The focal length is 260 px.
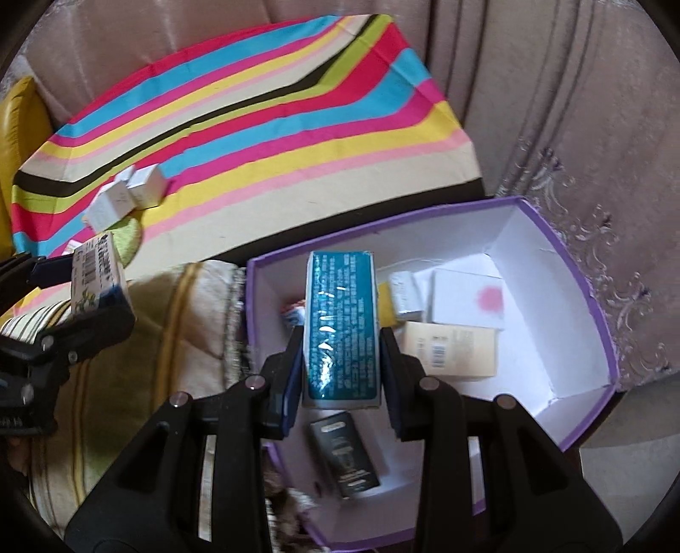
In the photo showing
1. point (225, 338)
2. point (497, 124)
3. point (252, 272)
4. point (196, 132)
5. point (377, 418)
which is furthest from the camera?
point (497, 124)

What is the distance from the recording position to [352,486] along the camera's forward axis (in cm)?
17.2

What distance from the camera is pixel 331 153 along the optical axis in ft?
0.952

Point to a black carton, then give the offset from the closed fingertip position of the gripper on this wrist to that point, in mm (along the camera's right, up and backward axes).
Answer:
[347,460], offset (2, -134, -57)

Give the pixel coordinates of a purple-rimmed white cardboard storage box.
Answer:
(595,306)

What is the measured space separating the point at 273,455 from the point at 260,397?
100mm

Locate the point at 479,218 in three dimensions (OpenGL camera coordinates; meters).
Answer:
(0.146, 0.052, -0.252)

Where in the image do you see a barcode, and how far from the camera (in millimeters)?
[438,356], 218 millimeters

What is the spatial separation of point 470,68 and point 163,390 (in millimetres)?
775

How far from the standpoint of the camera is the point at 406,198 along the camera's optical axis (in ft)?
0.807

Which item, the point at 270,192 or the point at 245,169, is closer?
the point at 270,192

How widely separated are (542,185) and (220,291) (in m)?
0.942

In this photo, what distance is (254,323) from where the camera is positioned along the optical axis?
181 mm

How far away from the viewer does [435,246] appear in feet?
0.918

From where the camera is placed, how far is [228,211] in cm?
24.8

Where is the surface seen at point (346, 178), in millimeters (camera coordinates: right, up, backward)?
(4, 92, -264)

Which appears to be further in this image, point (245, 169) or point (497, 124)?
point (497, 124)

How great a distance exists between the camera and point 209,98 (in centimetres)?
42.8

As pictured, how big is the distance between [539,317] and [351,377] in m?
0.288

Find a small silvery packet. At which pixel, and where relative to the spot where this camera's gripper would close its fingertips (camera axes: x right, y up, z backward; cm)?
(406, 297), offset (6.0, 0.7, -12.0)

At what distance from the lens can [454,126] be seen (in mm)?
288
